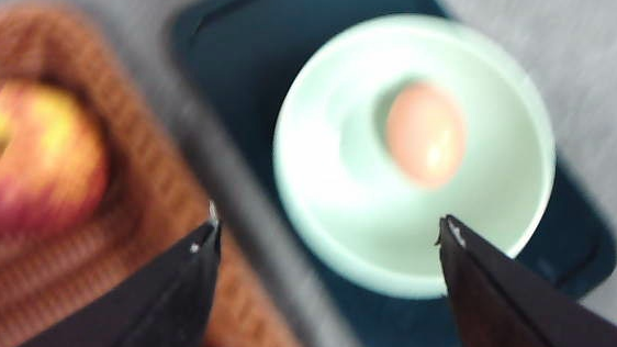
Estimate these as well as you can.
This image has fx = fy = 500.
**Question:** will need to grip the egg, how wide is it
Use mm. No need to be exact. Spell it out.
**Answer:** forty-five millimetres

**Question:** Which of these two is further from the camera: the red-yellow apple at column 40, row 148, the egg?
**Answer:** the egg

